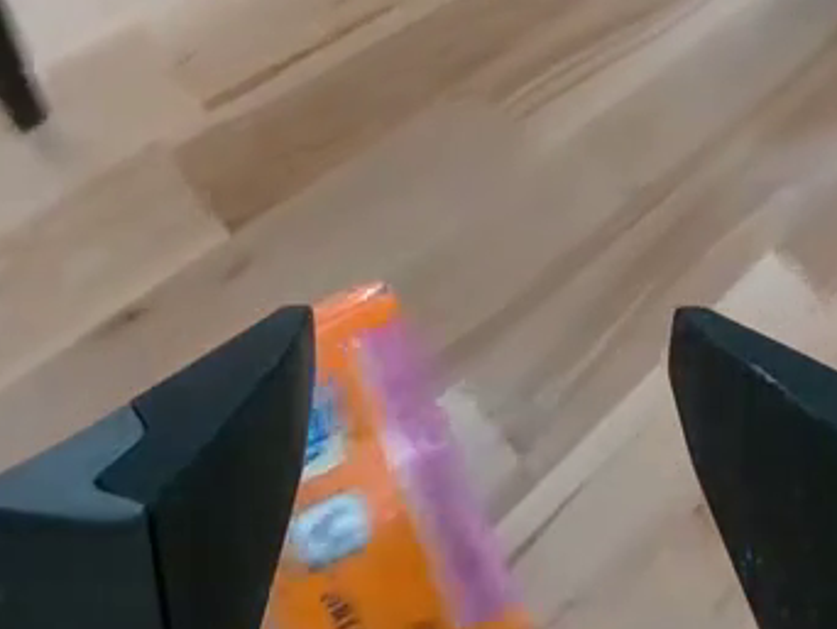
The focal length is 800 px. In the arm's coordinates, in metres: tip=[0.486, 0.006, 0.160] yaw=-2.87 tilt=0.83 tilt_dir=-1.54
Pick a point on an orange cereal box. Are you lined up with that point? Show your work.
Orange cereal box: at (390, 576)
Where the gripper would land if it went straight down: (428, 410)
Error right in the image ≈ -0.007 m
Error up in the image ≈ -0.028 m
Image right, in the arm's axes = (cos(yaw), sin(yaw)) = (cos(-2.87), sin(-2.87)) = (-0.963, -0.268)
Image up, in the arm's axes = (-sin(yaw), cos(yaw)) = (0.268, -0.963)
Move = error right · image right + error up · image up = -0.007 · (-0.963, -0.268) + (-0.028) · (0.268, -0.963) = (-0.001, 0.029) m
Target = tip + move = (0.486, 0.006) + (-0.001, 0.029) = (0.485, 0.035) m
Distance to move = √((-0.001)² + 0.029²) = 0.029 m
Lined up (within 0.02 m)? 0.029 ≥ 0.02, so no
